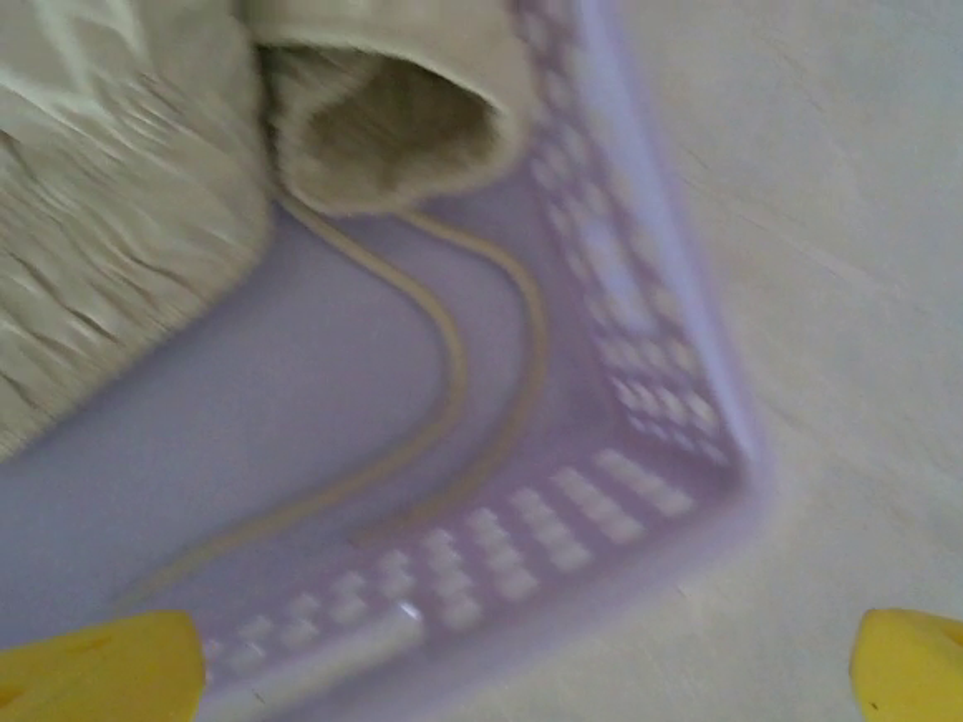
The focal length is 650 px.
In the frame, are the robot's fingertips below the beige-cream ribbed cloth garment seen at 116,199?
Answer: Yes.
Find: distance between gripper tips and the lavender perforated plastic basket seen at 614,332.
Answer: About 13.2 cm.
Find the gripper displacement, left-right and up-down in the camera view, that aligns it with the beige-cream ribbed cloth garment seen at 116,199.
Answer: 8.8 cm left / 5.0 cm up.
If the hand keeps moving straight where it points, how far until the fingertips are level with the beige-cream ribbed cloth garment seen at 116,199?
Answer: About 7.7 cm.
